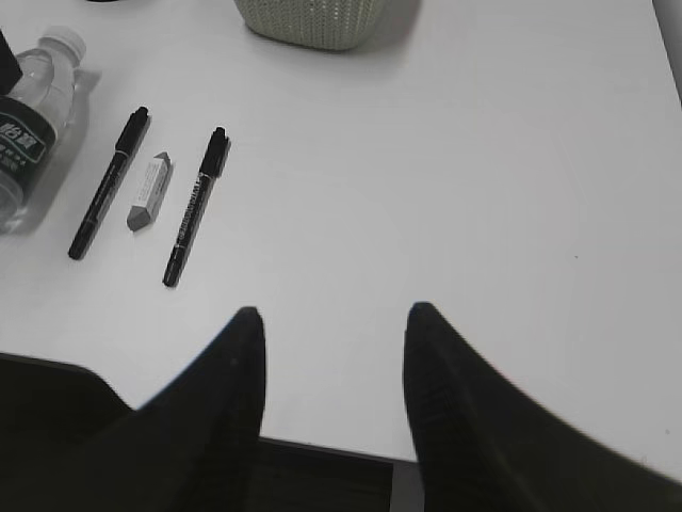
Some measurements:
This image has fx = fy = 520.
When you look at this picture and think about how far things are from the camera, which would you say is nearer, the surface at (69, 33) or the surface at (363, 326)?
The surface at (363, 326)
How far is the surface at (387, 194) from where the picture was taken?
Around 405 millimeters
what is distance of the surface at (47, 269) to the camera
Around 356 millimeters
Can you tell how far the surface at (649, 384) is from the camera?
Around 340 millimeters
Tell me the distance between the surface at (649, 384) and the surface at (39, 276).
Around 406 millimeters
What's the range from the camera to the surface at (139, 368)?
Around 326 millimeters
